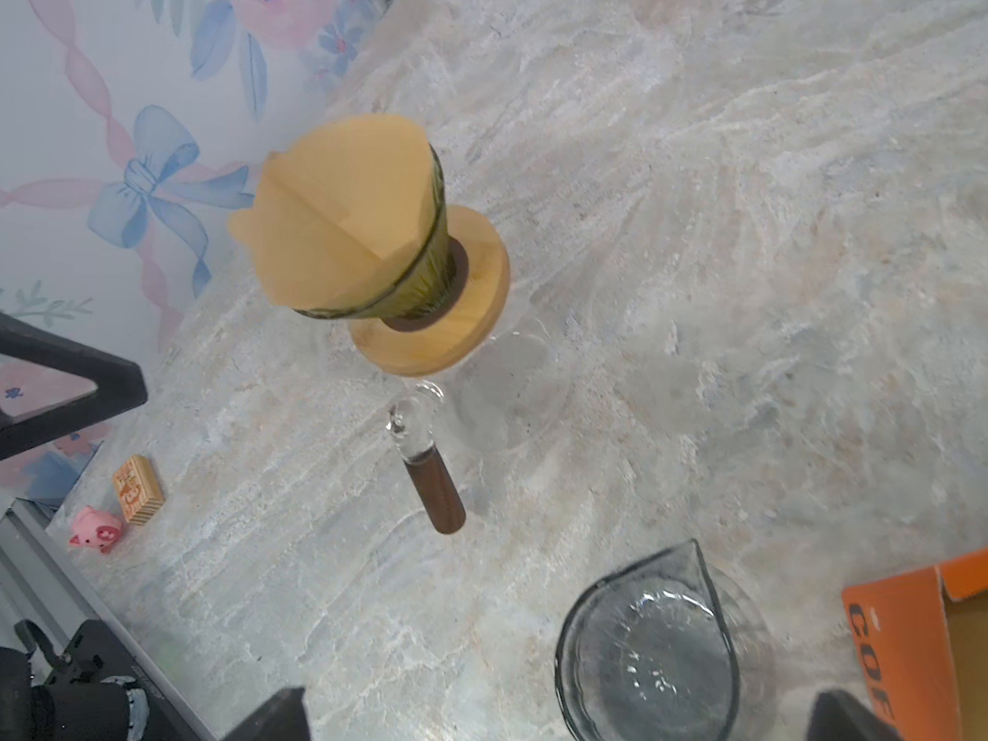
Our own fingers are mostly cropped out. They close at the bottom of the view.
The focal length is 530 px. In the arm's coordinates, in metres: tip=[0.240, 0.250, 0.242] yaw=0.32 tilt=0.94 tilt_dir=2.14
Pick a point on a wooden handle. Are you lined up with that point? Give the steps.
Wooden handle: at (437, 496)
Going straight down, the gripper lands at: (690, 689)
Gap right in the picture ≈ -0.131 m
Gap up in the picture ≈ 0.099 m
Picture right, in the arm's axes = (cos(yaw), sin(yaw)) = (cos(0.32), sin(0.32)) = (0.949, 0.315)
Picture up, in the arm's axes = (-sin(yaw), cos(yaw)) = (-0.315, 0.949)
Move = gap right × picture right + gap up × picture up = -0.131 × (0.949, 0.315) + 0.099 × (-0.315, 0.949) = (-0.156, 0.053) m
New position = tip + move = (0.240, 0.250) + (-0.156, 0.053) = (0.084, 0.303) m
Length of the move = √((-0.156)² + 0.053²) = 0.165 m
Lined up (within 0.02 m)? 0.165 ≥ 0.02, so no
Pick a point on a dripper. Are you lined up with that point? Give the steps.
Dripper: at (423, 275)
Going straight down, the gripper lands at: (690, 689)
Gap right in the picture ≈ -0.089 m
Gap up in the picture ≈ 0.168 m
Picture right, in the arm's axes = (cos(yaw), sin(yaw)) = (cos(0.32), sin(0.32)) = (0.949, 0.315)
Picture up, in the arm's axes = (-sin(yaw), cos(yaw)) = (-0.315, 0.949)
Move = gap right × picture right + gap up × picture up = -0.089 × (0.949, 0.315) + 0.168 × (-0.315, 0.949) = (-0.137, 0.131) m
New position = tip + move = (0.240, 0.250) + (-0.137, 0.131) = (0.103, 0.381) m
Length of the move = √((-0.137)² + 0.131²) = 0.190 m
Lined up (within 0.02 m)? 0.190 ≥ 0.02, so no
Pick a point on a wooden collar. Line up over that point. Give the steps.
Wooden collar: at (454, 316)
Going straight down, the gripper lands at: (690, 689)
Gap right in the picture ≈ -0.093 m
Gap up in the picture ≈ 0.172 m
Picture right, in the arm's axes = (cos(yaw), sin(yaw)) = (cos(0.32), sin(0.32)) = (0.949, 0.315)
Picture up, in the arm's axes = (-sin(yaw), cos(yaw)) = (-0.315, 0.949)
Move = gap right × picture right + gap up × picture up = -0.093 × (0.949, 0.315) + 0.172 × (-0.315, 0.949) = (-0.142, 0.134) m
New position = tip + move = (0.240, 0.250) + (-0.142, 0.134) = (0.098, 0.384) m
Length of the move = √((-0.142)² + 0.134²) = 0.195 m
Lined up to begin with (within 0.02 m)? 0.195 ≥ 0.02, so no
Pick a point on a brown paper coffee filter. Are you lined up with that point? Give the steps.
Brown paper coffee filter: at (345, 210)
Going straight down, the gripper lands at: (690, 689)
Gap right in the picture ≈ -0.134 m
Gap up in the picture ≈ 0.213 m
Picture right, in the arm's axes = (cos(yaw), sin(yaw)) = (cos(0.32), sin(0.32)) = (0.949, 0.315)
Picture up, in the arm's axes = (-sin(yaw), cos(yaw)) = (-0.315, 0.949)
Move = gap right × picture right + gap up × picture up = -0.134 × (0.949, 0.315) + 0.213 × (-0.315, 0.949) = (-0.194, 0.160) m
New position = tip + move = (0.240, 0.250) + (-0.194, 0.160) = (0.046, 0.410) m
Length of the move = √((-0.194)² + 0.160²) = 0.251 m
Lined up (within 0.02 m)? 0.251 ≥ 0.02, so no
